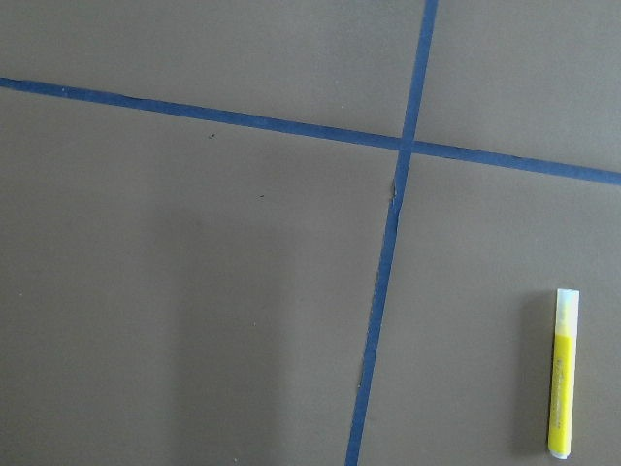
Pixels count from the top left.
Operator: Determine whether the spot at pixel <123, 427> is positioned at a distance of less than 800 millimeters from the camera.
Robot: yes
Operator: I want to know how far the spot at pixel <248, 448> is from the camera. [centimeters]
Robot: approx. 37.2 centimeters
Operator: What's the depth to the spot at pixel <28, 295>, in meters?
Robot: approx. 0.379 meters
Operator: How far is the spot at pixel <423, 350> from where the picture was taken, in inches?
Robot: approx. 14.4 inches
